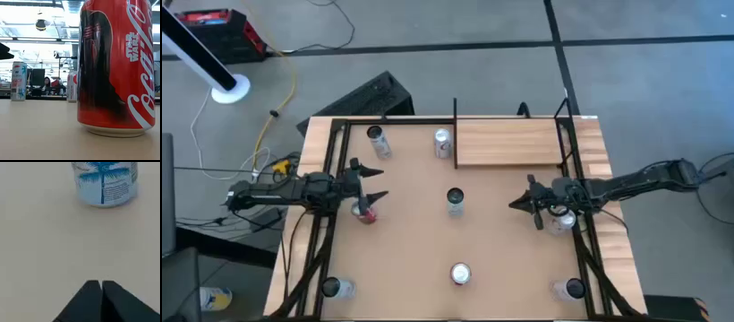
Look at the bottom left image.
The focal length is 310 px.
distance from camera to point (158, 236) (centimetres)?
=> Approx. 24.6 cm.
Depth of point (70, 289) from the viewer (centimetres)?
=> Approx. 22.1 cm.
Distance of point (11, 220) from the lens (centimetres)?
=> Approx. 29.0 cm.
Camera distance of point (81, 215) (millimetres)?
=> Approx. 279 mm.
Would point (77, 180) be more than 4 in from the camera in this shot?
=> Yes.
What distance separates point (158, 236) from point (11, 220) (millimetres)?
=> Approx. 134 mm.
